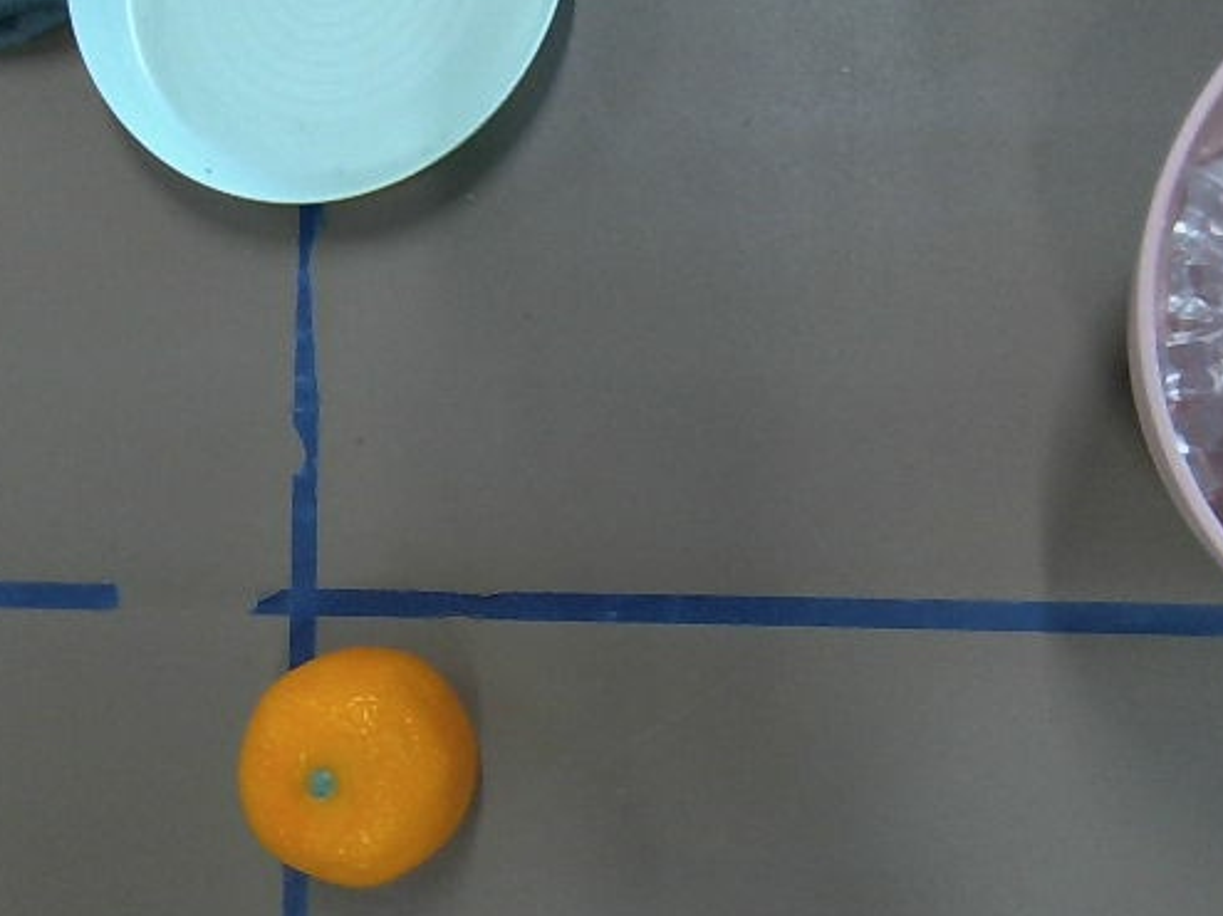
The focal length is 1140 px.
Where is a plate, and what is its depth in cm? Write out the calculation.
Position in the image: (288, 55)
Endpoints: (85, 58), (531, 58)
Span in the image = 531 - 85 = 446 px
Actual span: about 16.3 cm
Depth = focal length * actual span / span in the image = 1140 * 16.3 / 446 = 41.7 cm
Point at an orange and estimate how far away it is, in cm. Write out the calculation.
Position in the image: (360, 748)
Endpoints: (238, 767), (479, 767)
Span in the image = 479 - 238 = 241 px
Actual span: about 7.5 cm
Depth = focal length * actual span / span in the image = 1140 * 7.5 / 241 = 35.5 cm
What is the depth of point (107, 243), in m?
0.427
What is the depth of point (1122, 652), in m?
0.366
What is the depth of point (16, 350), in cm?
43.1
